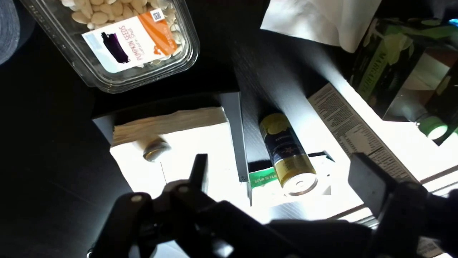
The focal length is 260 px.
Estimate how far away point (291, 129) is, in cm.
43.9
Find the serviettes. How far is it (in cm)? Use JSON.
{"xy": [207, 143], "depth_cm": 37.1}
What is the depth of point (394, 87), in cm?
34.7
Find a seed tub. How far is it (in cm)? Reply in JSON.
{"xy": [154, 76], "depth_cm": 31.8}
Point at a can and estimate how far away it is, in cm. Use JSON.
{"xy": [286, 143], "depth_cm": 41.1}
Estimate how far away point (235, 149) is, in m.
0.452
